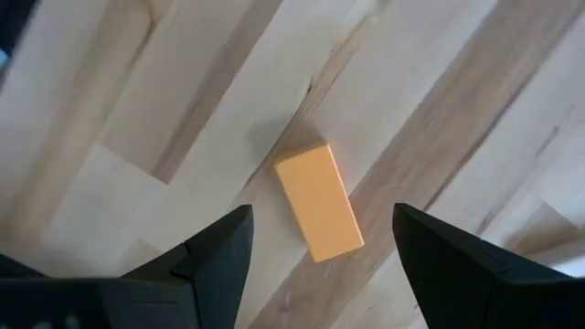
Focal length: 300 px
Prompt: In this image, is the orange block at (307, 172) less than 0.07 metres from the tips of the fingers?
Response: yes

